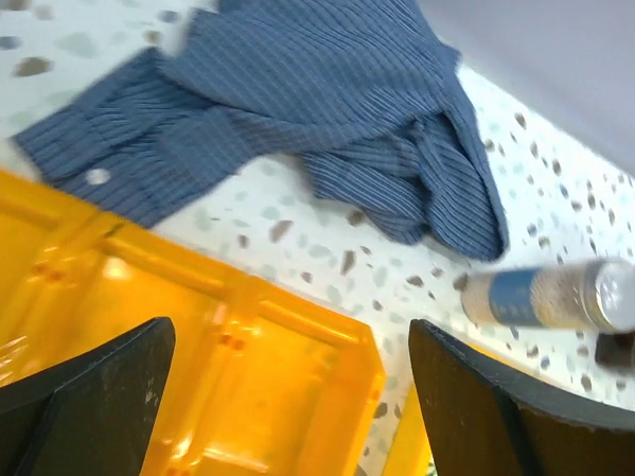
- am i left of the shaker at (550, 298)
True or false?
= True.
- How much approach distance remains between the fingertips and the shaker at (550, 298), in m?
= 0.123
